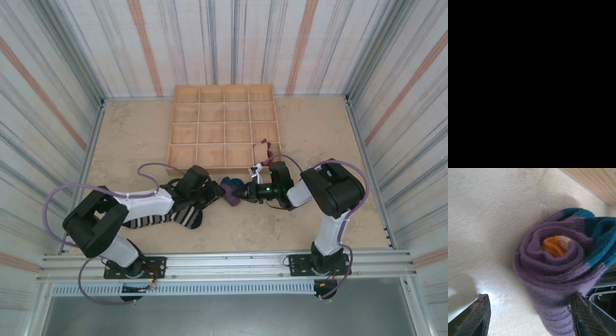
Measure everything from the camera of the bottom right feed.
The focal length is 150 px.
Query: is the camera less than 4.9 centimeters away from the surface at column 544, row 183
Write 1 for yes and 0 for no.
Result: 0
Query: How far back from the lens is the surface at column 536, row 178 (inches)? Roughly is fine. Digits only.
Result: 4
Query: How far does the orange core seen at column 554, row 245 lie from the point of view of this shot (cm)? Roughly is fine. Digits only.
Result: 11
